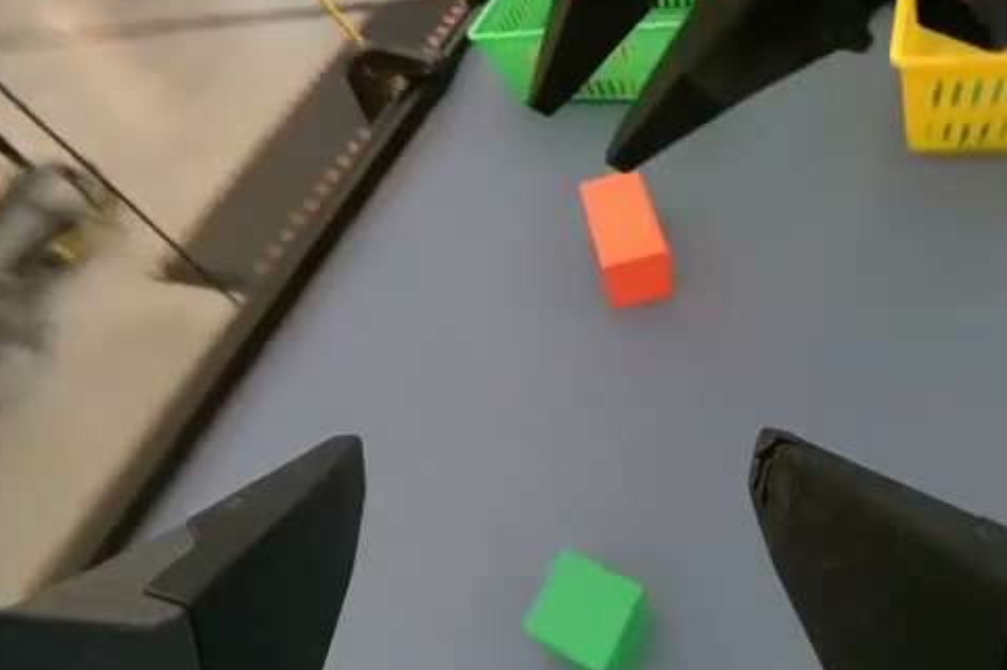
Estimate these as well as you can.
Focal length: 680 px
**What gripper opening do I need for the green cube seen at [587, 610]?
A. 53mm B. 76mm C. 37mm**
C

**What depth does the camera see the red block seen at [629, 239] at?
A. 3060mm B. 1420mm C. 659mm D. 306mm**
D

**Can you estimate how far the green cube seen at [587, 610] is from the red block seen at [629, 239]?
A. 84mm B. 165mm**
B

